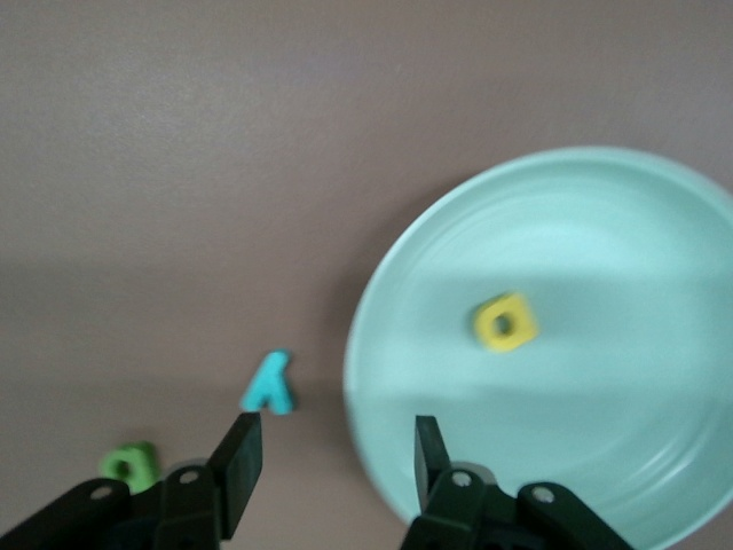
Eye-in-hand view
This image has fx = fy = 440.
**Shift needed to aim at the green plate located at [596, 229], excluding any forward motion?**
Shift it 4.6 inches right and 3.0 inches up.

**How far ahead of the fingertips is the green plate located at [596, 229], measured along the gripper's pointing direction?**
2.0 inches along the approach axis.

